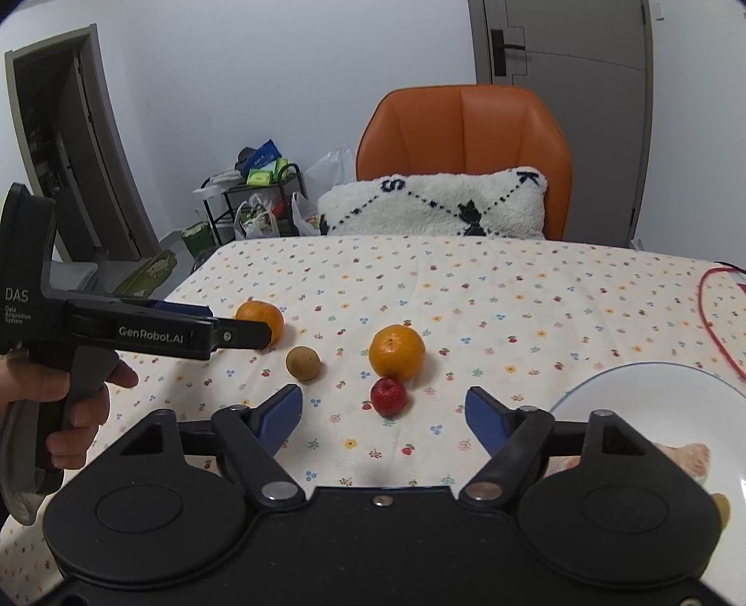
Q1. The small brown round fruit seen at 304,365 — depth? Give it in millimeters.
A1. 250 mm

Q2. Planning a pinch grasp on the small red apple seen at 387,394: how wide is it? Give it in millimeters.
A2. 24 mm

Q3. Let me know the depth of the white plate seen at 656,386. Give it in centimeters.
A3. 16.7 cm

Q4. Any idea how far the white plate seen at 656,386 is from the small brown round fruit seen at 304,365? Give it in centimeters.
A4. 24.7 cm

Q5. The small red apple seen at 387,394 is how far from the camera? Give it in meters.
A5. 0.218 m

